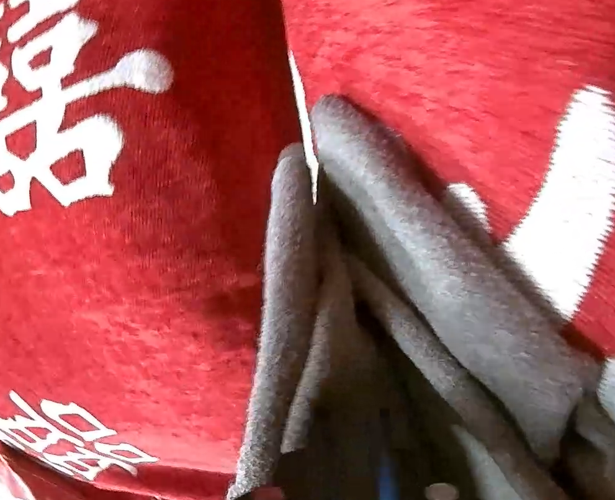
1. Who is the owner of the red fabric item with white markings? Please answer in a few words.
The photo cannot tell.
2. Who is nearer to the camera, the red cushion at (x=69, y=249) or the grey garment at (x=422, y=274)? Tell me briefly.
Closer: the grey garment
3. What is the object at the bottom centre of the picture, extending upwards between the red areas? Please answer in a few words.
A folded piece of grey fabric.
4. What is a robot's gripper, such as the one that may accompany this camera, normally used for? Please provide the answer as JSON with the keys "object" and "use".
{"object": "gripper", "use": "grasping and holding objects"}
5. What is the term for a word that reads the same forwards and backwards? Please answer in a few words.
A palindrome.
